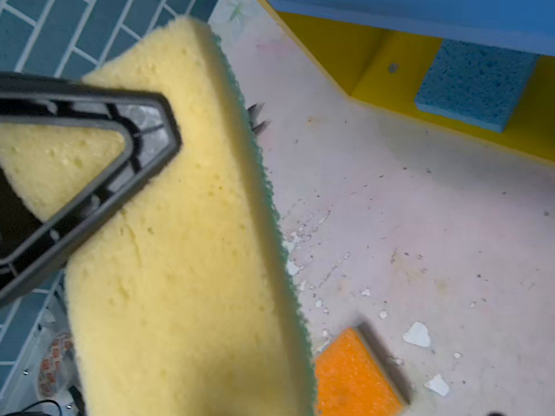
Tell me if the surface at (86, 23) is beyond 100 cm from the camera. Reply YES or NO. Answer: NO.
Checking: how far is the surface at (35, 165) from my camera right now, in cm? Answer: 10.5 cm.
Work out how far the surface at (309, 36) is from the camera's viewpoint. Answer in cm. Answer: 32.7 cm.
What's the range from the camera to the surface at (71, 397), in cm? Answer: 51.1 cm.
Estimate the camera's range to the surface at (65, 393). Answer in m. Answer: 0.520 m.
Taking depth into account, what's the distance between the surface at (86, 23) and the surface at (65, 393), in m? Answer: 0.465 m.
